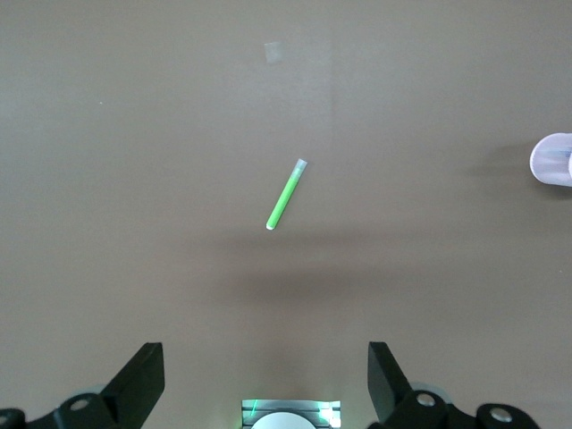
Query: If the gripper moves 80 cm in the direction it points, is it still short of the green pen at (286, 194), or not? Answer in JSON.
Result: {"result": false}
